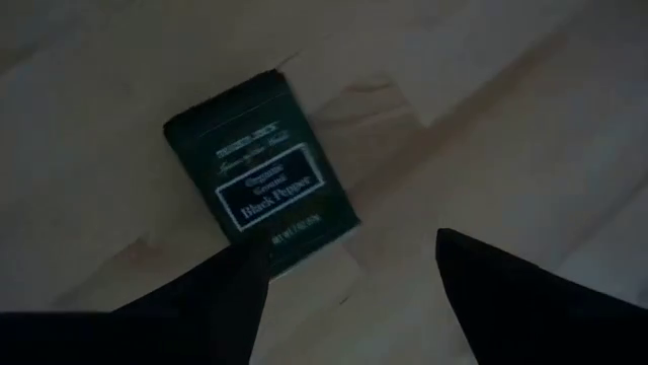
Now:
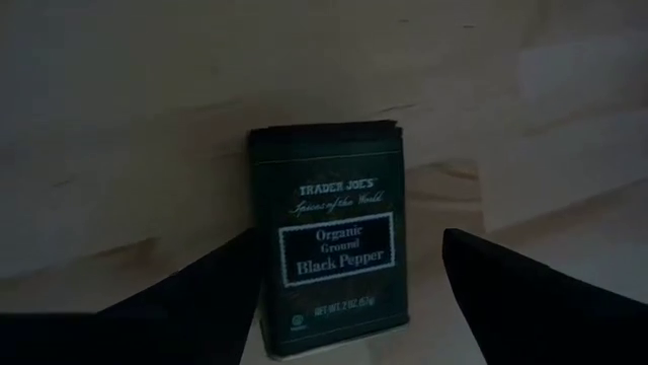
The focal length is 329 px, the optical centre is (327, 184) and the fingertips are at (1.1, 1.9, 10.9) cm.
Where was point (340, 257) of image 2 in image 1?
[273, 192]
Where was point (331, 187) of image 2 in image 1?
[241, 142]
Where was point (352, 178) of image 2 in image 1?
[256, 129]
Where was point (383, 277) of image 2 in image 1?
[319, 196]
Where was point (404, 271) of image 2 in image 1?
[337, 185]
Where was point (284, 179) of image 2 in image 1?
[202, 151]
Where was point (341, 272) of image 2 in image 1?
[280, 204]
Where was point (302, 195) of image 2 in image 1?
[220, 158]
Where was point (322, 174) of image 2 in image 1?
[230, 136]
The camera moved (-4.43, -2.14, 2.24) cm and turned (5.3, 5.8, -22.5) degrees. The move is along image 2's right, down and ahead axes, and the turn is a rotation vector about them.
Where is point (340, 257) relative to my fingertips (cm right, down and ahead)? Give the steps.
Match in image 1: (273, 192)
Lens distortion: small
Without the rotation = (273, 192) rotated by (-5.3, -5.8, 22.5) degrees = (234, 194)
Shift in x = 234 − 340 = -106 px
Pixels from centre = 234 − 327 = -93 px
Depth = (focal length × move right − pixels from centre × move ahead) / shift = (329 × (-4.43) − (-93) × 2.24) / (-106) = (-1457.47 − (-208.32)) / (-106) = -1249.15 / (-106) = 11.8 cm
Right of the camera = (x − centre x) × depth / focal length = (340 − 327) × 11.8 / 329 = 0.5 cm
Down from the camera = (y − centre y) × depth / focal length = (257 − 184) × 11.8 / 329 = 2.6 cm
Offset = (right, down, depth) − fingertips = (0.5, 2.6, 11.8) − (1.1, 1.9, 10.9) = (-0.6, 0.7, 0.9) cm
Between the fingers? maybe
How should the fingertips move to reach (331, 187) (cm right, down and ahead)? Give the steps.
Match in image 1: (241, 142)
Lens distortion: small
Without the rotation = (241, 142) rotated by (-5.3, -5.8, 22.5) degrees = (224, 134)
Shift in x = 224 − 331 = -107 px
Pixels from centre = 224 − 327 = -103 px
Depth = (focal length × move right − pixels from centre × move ahead) / shift = (329 × (-4.43) − (-103) × 2.24) / (-107) = (-1457.47 − (-230.72)) / (-107) = -1226.75 / (-107) = 11.5 cm
Right of the camera = (x − centre x) × depth / focal length = (331 − 327) × 11.5 / 329 = 0.1 cm
Down from the camera = (y − centre y) × depth / focal length = (187 − 184) × 11.5 / 329 = 0.1 cm
Offset = (right, down, depth) − fingertips = (0.1, 0.1, 11.5) − (1.1, 1.9, 10.9) = (-1.0, -1.8, 0.6) cm
Between the fingers? maybe
